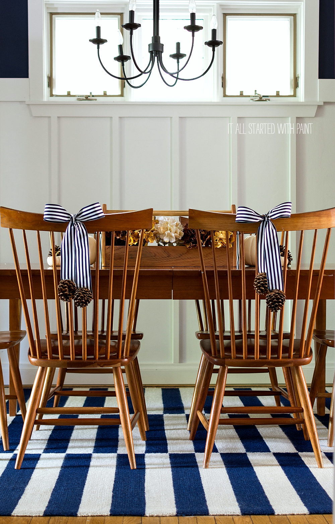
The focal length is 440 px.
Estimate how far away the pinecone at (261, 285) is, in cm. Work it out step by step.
Edges: (260, 273), (261, 294)
True size ≈ 7.0 cm
Size in the image = √((261 - 260)² + (294 - 273)²) = 21 px
Distance = focal length × true size / size in the image = 440 × 7.0 / 21 = 146.7 cm
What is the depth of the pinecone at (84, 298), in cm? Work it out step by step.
Edges: (82, 287), (82, 307)
True size ≈ 6.3 cm
Size in the image = 307 - 287 = 20 px
Distance = focal length × true size / size in the image = 440 × 6.3 / 20 = 138.6 cm
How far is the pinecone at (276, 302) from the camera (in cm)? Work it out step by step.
Edges: (275, 289), (275, 312)
True size ≈ 7.3 cm
Size in the image = 312 - 289 = 23 px
Distance = focal length × true size / size in the image = 440 × 7.3 / 23 = 139.7 cm
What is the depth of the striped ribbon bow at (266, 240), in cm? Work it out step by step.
Edges: (279, 204), (270, 290)
True size ≈ 28.2 cm
Size in the image = √((279 - 270)² + (290 - 204)²) = 86 px
Distance = focal length × true size / size in the image = 440 × 28.2 / 86 = 144.3 cm
